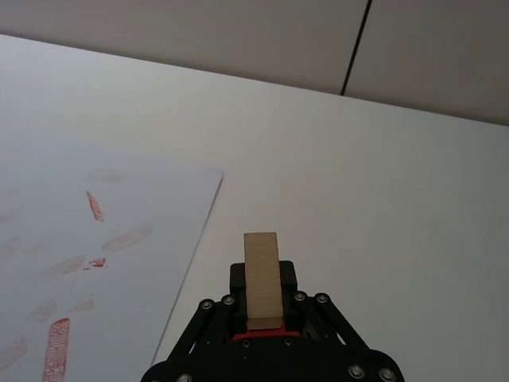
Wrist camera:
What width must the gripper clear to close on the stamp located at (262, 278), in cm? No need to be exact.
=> Looks like 2cm.
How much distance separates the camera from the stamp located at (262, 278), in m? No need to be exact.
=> Looks like 0.16m.
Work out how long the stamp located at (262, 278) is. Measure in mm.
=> It's about 48mm long.
